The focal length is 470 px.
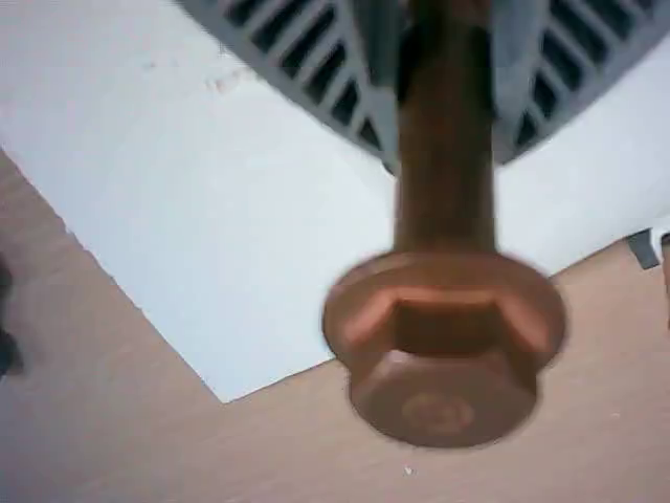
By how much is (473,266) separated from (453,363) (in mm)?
13

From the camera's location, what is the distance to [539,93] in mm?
83

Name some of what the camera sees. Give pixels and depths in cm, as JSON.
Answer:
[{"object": "copper bolt", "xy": [445, 315], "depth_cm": 6.4}]

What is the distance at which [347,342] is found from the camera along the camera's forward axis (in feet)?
0.233

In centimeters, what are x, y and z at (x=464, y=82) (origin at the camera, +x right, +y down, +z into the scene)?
(2.5, -2.9, 8.6)

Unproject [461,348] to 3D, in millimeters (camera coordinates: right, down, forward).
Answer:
(17, 13, 60)

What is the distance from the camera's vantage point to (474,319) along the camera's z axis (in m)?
0.064

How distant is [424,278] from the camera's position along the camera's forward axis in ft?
0.211

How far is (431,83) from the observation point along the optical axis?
0.284 ft

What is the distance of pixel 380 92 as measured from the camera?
0.275 feet

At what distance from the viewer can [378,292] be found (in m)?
0.067

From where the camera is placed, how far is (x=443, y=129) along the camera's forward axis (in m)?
0.080
